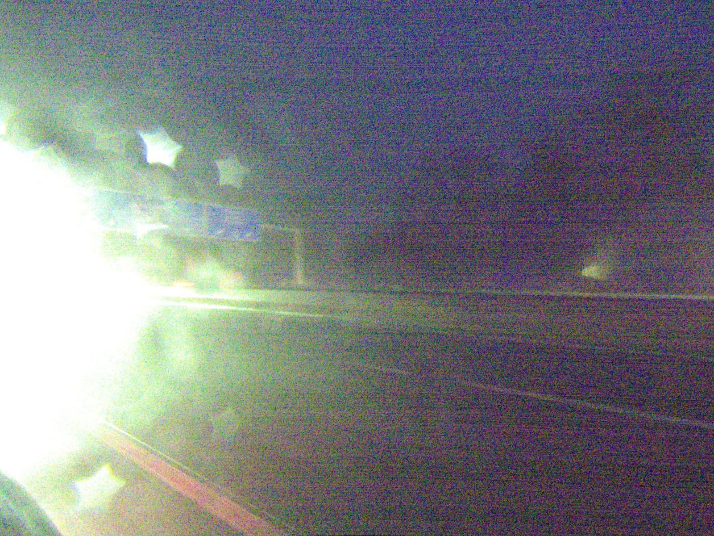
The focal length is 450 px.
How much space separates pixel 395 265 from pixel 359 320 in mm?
44773

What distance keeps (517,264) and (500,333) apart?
1894 inches

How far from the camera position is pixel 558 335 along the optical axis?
9454 mm

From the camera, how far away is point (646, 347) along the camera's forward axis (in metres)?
8.18

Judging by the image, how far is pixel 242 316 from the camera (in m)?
15.1

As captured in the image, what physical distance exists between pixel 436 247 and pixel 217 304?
4315 centimetres

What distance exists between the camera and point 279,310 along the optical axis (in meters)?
15.8

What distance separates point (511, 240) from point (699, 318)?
4976 centimetres

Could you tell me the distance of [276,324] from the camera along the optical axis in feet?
41.2

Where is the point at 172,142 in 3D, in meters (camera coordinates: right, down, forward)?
(-0.63, -0.41, 1.52)

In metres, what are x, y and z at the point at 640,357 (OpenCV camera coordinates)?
(4.63, 1.43, 7.23)

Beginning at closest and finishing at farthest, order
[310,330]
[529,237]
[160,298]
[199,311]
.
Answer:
[310,330] → [199,311] → [160,298] → [529,237]

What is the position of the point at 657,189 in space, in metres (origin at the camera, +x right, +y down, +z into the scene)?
(28.39, -7.21, 41.76)

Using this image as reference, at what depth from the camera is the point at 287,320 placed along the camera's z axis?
43.8 feet

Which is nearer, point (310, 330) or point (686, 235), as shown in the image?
point (310, 330)

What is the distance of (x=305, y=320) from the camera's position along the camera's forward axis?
1371cm

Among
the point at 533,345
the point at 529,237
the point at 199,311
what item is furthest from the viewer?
the point at 529,237

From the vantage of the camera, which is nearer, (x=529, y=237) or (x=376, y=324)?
(x=376, y=324)

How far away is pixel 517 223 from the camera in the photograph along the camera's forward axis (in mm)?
55436

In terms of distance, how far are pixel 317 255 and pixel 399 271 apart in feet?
50.0

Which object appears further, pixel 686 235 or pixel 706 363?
pixel 686 235

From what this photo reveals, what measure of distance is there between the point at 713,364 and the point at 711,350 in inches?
48.9

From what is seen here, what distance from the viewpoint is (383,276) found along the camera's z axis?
182 feet
